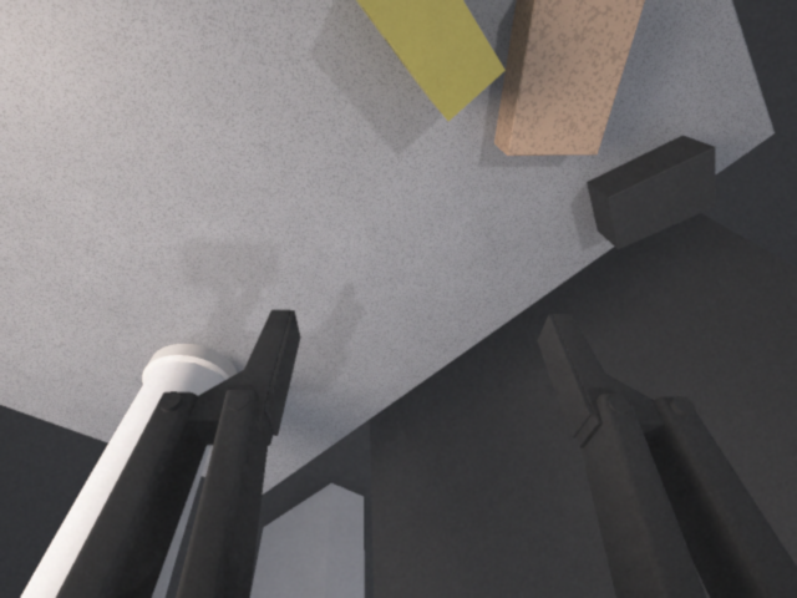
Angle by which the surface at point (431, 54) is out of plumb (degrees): 90
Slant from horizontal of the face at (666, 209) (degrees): 0
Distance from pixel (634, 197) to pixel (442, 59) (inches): 7.6
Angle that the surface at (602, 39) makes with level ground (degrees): 0
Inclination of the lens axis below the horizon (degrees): 54
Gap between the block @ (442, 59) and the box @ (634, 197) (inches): 5.5
